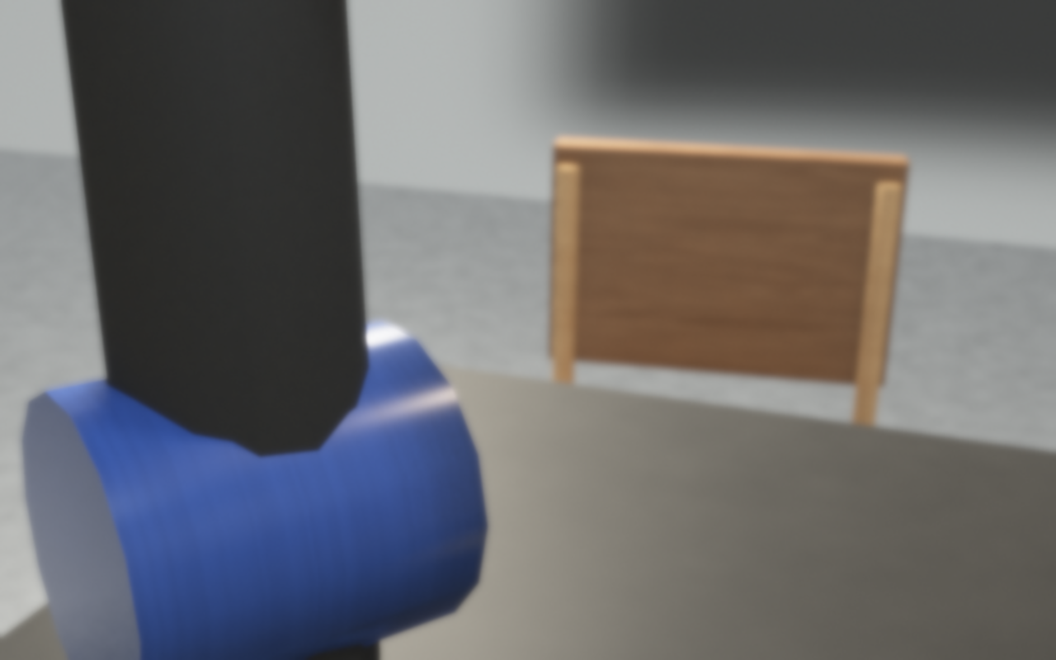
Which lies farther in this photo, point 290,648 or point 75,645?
point 75,645

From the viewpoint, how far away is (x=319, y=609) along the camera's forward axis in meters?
0.379

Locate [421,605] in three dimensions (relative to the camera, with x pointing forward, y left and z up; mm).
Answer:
(408, 34, -89)

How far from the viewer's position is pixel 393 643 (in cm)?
63.8

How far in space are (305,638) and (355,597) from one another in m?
0.019

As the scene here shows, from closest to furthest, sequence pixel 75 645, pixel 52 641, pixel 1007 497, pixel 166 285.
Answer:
1. pixel 166 285
2. pixel 75 645
3. pixel 52 641
4. pixel 1007 497

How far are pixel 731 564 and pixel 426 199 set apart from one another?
14.090 ft

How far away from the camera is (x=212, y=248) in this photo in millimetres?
351

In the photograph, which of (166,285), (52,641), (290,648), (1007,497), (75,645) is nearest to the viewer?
(166,285)

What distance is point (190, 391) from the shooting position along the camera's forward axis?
361 millimetres

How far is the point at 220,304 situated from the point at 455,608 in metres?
0.142

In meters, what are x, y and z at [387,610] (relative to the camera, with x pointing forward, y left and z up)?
(0.398, 0.044, -0.088)

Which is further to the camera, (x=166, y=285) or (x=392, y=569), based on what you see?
(x=392, y=569)

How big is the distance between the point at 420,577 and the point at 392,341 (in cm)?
7.9

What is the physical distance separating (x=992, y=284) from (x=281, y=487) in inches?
153.41

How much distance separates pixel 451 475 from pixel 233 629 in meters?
0.081

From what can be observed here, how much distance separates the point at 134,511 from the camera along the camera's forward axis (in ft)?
1.133

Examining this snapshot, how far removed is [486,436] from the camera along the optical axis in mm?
882

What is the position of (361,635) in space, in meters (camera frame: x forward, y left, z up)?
(0.404, 0.053, -0.098)

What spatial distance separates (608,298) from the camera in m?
1.585

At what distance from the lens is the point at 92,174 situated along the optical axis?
358mm

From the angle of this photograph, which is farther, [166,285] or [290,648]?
[290,648]

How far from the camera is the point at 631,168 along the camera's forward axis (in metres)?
1.527
